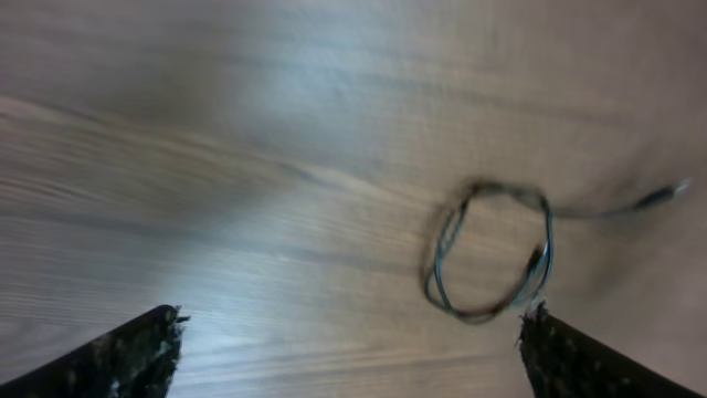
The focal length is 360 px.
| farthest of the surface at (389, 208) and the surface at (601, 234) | The surface at (601, 234) |
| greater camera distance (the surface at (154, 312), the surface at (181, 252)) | The surface at (181, 252) |
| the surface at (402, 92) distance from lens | 28.7 cm |
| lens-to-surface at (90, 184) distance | 24.5 cm |
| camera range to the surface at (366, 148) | 29.3 cm |
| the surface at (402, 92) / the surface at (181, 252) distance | 21.4 cm |
